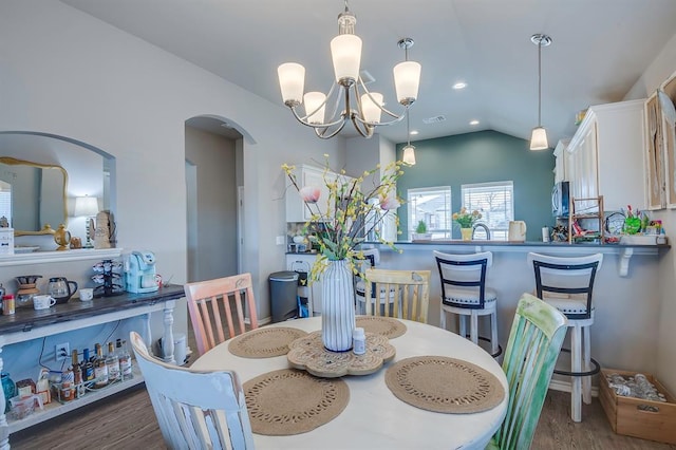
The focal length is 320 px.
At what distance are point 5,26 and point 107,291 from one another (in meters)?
2.03

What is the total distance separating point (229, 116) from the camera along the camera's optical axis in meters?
3.98

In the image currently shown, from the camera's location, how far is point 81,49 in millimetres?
2652

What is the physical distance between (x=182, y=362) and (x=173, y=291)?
777mm

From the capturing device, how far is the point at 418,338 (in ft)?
5.34

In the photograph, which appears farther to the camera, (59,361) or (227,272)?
(227,272)

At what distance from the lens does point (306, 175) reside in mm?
4762

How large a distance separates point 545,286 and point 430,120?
415 centimetres

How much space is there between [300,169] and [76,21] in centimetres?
273

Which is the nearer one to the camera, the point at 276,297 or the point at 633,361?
the point at 633,361

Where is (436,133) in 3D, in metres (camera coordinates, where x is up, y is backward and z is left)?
(1.90, -6.71, -2.05)

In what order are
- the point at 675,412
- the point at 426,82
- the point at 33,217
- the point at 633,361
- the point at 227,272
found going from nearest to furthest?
the point at 675,412 → the point at 633,361 → the point at 33,217 → the point at 426,82 → the point at 227,272

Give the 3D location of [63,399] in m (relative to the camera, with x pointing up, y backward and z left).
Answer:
(-1.25, -2.30, 1.95)

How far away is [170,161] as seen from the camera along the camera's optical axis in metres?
3.30

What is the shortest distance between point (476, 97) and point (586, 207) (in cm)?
214

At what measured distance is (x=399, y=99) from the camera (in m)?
2.08

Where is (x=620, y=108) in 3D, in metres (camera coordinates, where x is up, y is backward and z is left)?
(1.01, -2.81, -2.46)

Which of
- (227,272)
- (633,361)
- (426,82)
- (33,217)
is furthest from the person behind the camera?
(227,272)

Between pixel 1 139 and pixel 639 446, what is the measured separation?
217 inches

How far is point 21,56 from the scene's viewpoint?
233 cm

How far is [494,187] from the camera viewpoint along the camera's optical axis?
21.7ft

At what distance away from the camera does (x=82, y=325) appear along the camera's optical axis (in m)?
2.26

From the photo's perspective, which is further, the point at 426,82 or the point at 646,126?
the point at 426,82
